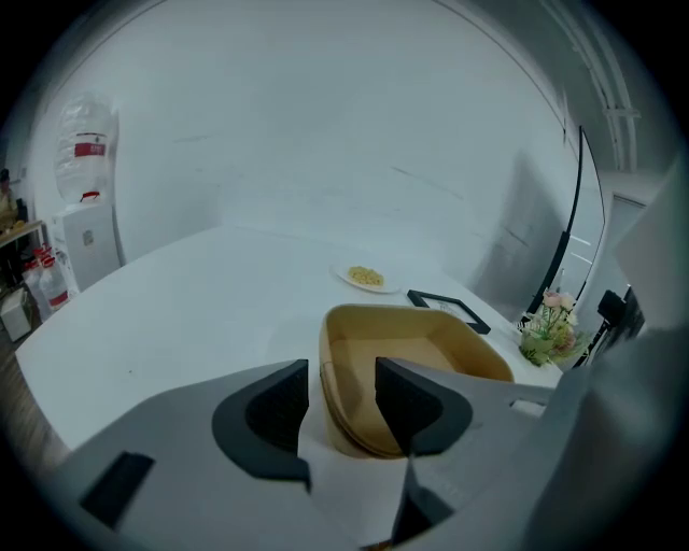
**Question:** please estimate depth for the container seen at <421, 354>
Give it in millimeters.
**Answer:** 146 mm from the camera.

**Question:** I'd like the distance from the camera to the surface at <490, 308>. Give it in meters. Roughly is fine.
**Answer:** The surface at <490, 308> sits about 0.40 m away.

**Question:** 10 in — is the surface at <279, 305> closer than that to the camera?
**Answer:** yep

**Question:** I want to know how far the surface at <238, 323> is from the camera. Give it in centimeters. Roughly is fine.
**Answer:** Around 17 cm.

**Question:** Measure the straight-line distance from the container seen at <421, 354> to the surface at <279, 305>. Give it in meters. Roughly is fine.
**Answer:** I get 0.19 m.

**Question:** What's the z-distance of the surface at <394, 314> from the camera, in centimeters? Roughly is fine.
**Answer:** Around 15 cm.

